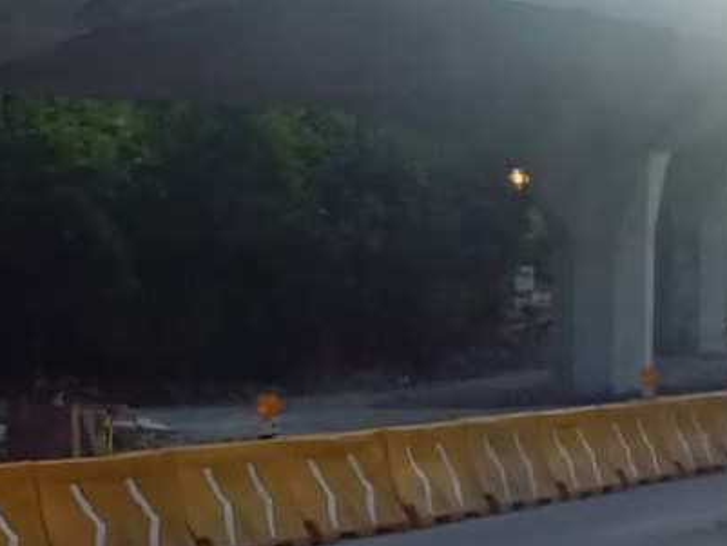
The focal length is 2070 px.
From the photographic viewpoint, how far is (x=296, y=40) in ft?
97.0

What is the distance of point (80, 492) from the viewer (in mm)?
16312

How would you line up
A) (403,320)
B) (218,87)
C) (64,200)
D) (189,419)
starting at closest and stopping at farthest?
(218,87) < (189,419) < (64,200) < (403,320)

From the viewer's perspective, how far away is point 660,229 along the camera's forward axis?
213ft

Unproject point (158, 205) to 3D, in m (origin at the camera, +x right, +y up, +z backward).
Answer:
(-5.36, 1.75, -54.01)

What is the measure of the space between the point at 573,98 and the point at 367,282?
19001 mm

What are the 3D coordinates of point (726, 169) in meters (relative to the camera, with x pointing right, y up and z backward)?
(11.27, 3.23, -64.99)

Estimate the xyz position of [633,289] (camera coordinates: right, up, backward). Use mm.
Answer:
(5813, -344, -45025)

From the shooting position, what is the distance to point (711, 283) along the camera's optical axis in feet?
212

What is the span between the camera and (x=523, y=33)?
31832mm

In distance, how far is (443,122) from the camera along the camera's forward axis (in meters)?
42.3

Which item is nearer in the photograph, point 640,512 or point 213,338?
point 640,512

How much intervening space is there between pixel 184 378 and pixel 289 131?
7326 mm

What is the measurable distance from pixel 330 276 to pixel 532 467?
3512cm

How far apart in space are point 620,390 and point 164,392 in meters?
12.7

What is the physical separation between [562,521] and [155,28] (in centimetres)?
956

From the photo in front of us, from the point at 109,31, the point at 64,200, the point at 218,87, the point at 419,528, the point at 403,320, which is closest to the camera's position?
the point at 419,528

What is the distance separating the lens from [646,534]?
1875cm

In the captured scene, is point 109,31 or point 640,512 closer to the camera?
point 640,512

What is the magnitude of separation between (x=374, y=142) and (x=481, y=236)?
5.04m

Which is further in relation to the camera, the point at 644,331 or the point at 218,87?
the point at 644,331

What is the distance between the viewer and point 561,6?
96.1 ft

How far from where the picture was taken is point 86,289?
50851 mm
